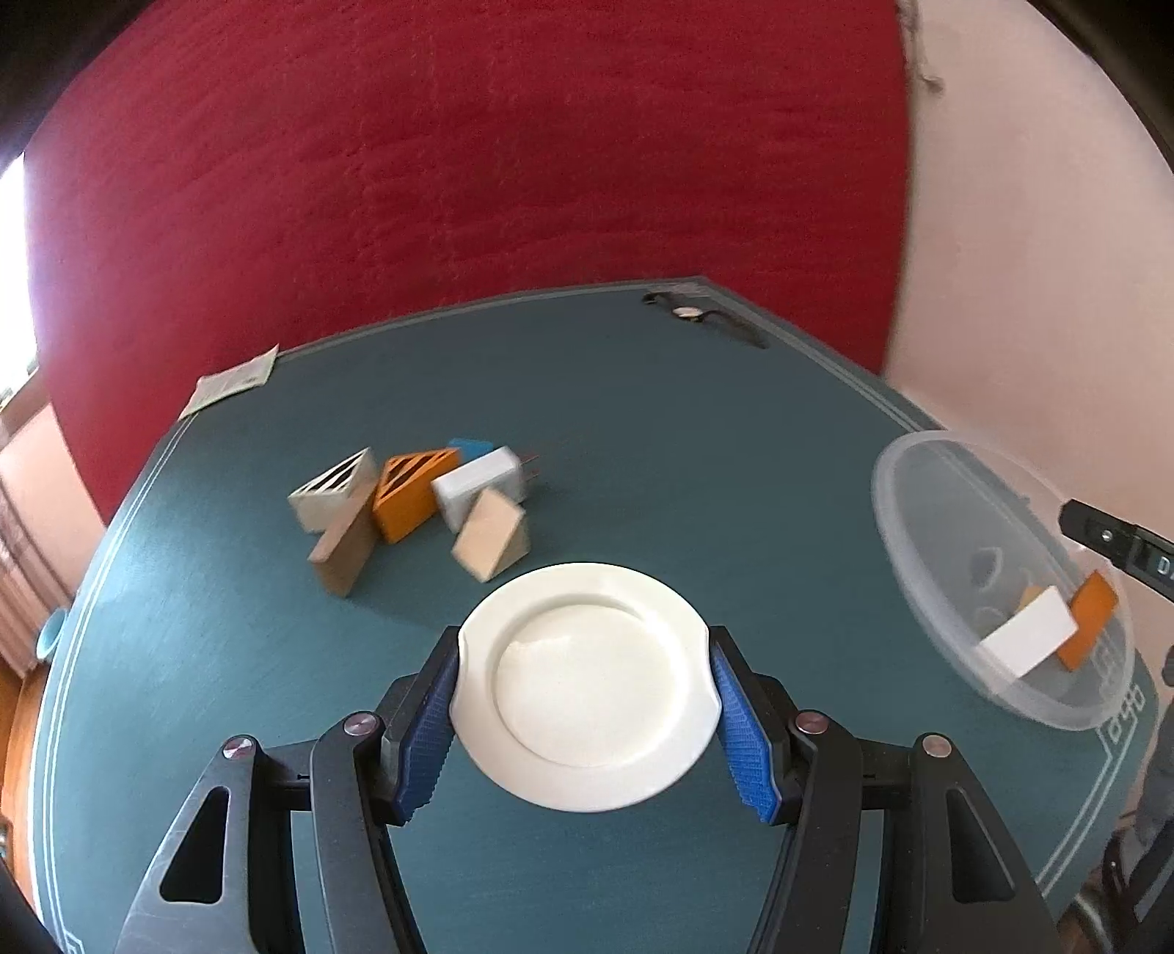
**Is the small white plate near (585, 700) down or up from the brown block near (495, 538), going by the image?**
down

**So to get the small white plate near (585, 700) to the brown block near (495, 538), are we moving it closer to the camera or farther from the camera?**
farther

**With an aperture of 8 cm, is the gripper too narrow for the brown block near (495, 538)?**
Nope.

